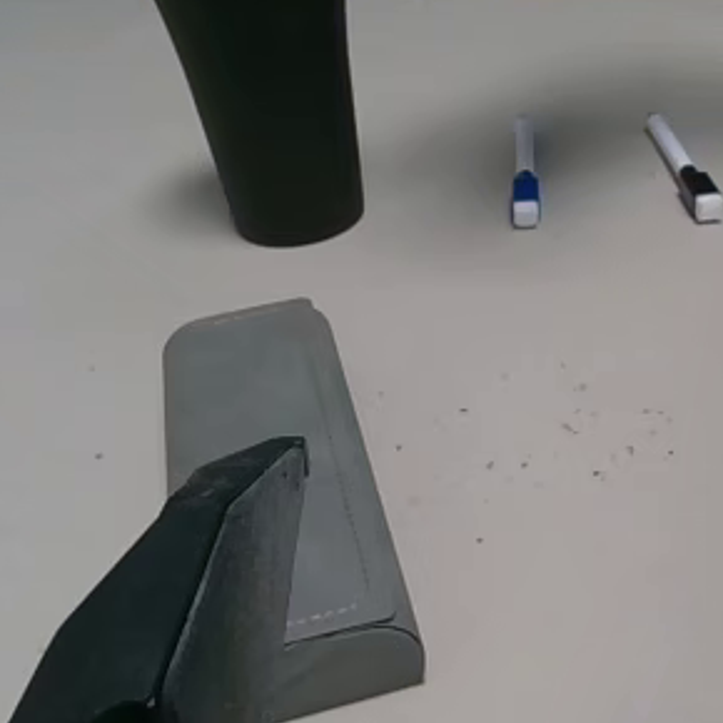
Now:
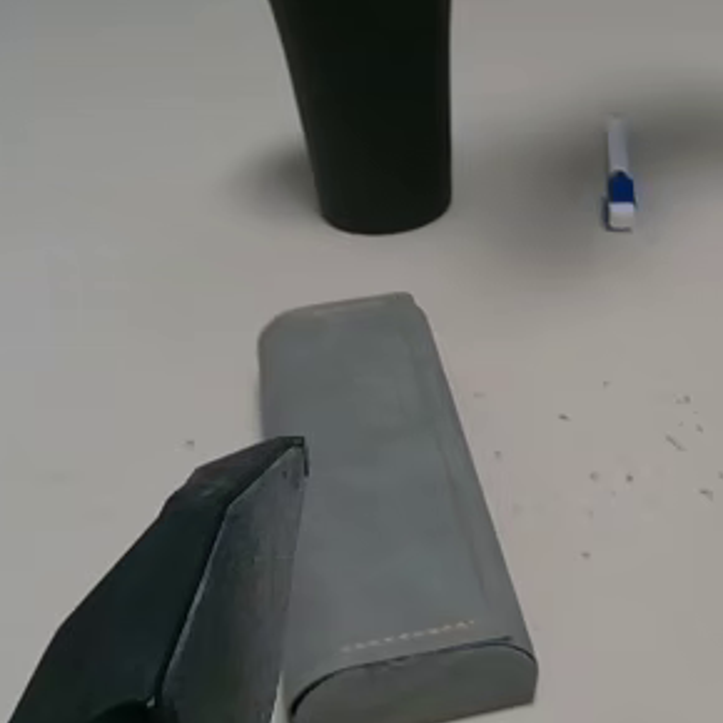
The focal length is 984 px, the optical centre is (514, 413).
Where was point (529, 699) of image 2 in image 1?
[419, 680]
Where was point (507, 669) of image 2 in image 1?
[390, 650]
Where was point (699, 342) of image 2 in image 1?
[597, 330]
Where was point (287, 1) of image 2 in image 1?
[178, 20]
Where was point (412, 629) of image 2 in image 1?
[298, 617]
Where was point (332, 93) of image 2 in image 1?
[231, 108]
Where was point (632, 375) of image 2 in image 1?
[531, 365]
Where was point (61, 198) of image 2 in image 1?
out of view
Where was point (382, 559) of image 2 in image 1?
hidden
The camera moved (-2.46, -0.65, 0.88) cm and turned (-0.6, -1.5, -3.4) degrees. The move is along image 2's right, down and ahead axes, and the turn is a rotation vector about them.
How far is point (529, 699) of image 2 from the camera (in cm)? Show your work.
In image 1: (419, 680)
Lens distortion: small
Without the rotation = (419, 680) rotated by (0.6, 1.5, 3.4) degrees = (430, 663)
Disparity in x = 430 − 529 = -99 px
Pixels from centre = 430 − 514 = -84 px
Depth = (focal length × move right − pixels from centre × move ahead) ÷ disparity = (984 × (-2.46) − (-84) × 0.88) ÷ (-99) = (-2420.64 − (-73.92)) ÷ (-99) = -2346.72 ÷ (-99) = 23.7 cm
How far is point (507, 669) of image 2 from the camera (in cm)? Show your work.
In image 1: (390, 650)
Lens distortion: small
Without the rotation = (390, 650) rotated by (0.6, 1.5, 3.4) degrees = (403, 631)
Disparity in x = 403 − 507 = -104 px
Pixels from centre = 403 − 514 = -111 px
Depth = (focal length × move right − pixels from centre × move ahead) ÷ disparity = (984 × (-2.46) − (-111) × 0.88) ÷ (-104) = (-2420.64 − (-97.68)) ÷ (-104) = -2322.96 ÷ (-104) = 22.3 cm
